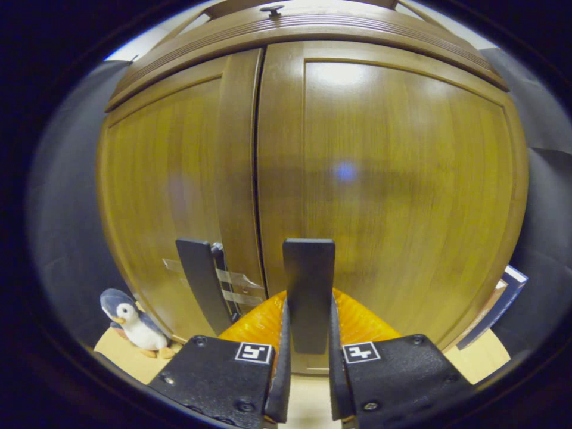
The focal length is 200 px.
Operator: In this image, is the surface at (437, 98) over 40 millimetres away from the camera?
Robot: yes
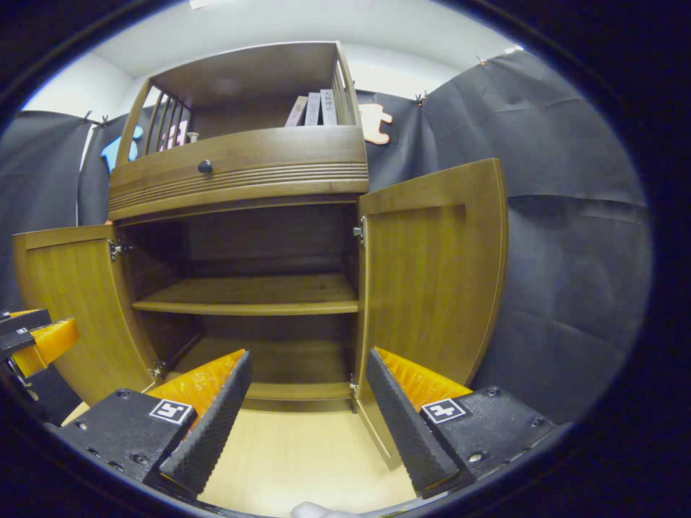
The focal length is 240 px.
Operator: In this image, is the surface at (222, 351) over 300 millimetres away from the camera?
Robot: yes
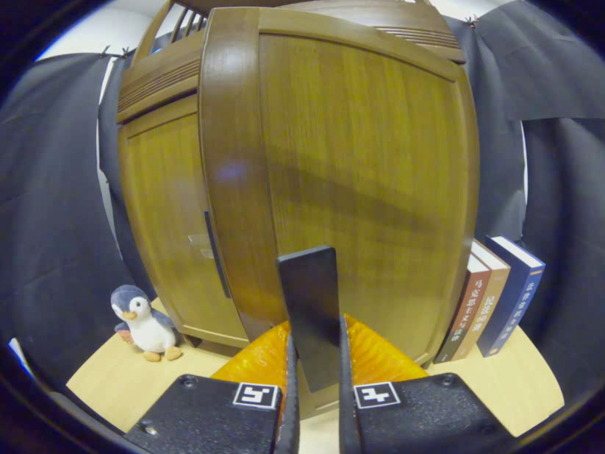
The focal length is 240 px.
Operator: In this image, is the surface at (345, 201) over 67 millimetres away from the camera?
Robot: yes
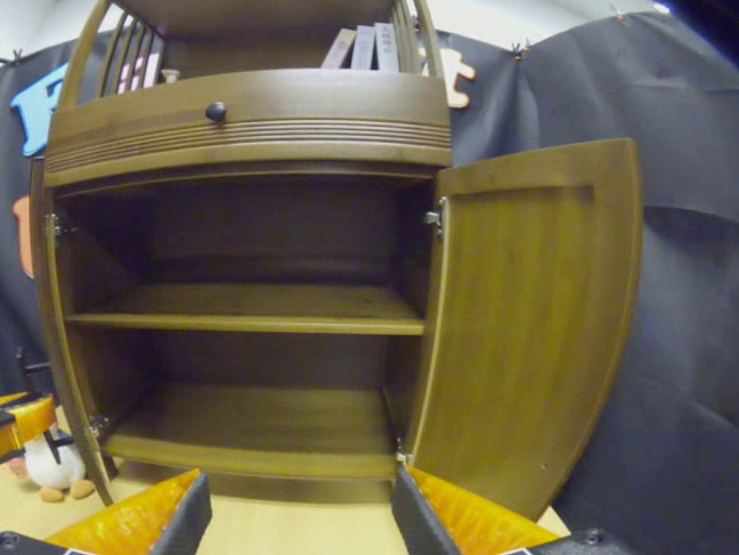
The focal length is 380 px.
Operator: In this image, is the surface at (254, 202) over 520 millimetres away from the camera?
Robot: yes
